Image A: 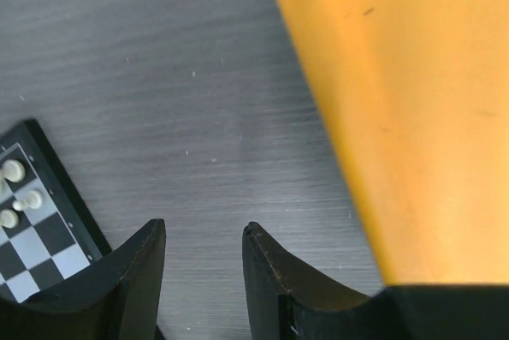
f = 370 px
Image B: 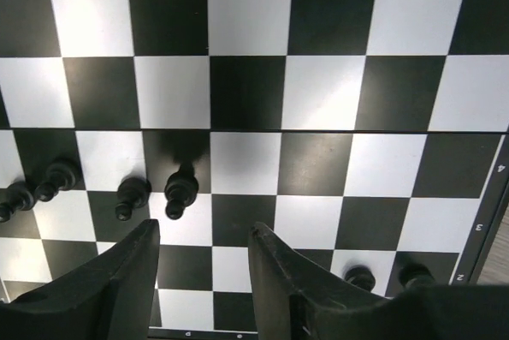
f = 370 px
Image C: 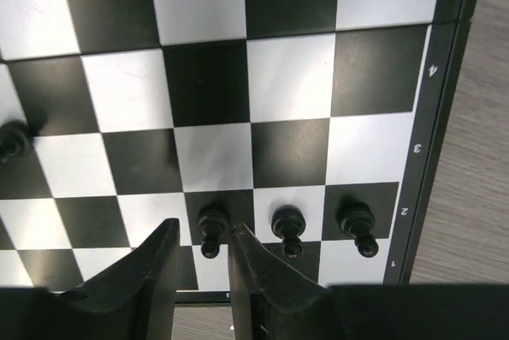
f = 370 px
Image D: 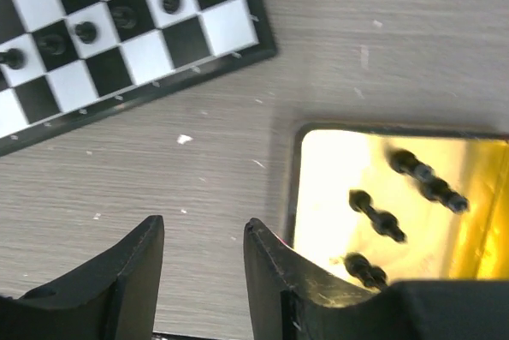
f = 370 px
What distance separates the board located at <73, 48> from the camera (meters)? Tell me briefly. About 0.278 meters.
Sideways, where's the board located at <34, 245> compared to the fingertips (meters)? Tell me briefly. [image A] Roughly 0.149 meters to the left for the board located at <34, 245>.
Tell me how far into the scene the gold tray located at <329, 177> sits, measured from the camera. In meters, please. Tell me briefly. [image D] It's roughly 0.303 meters from the lens.
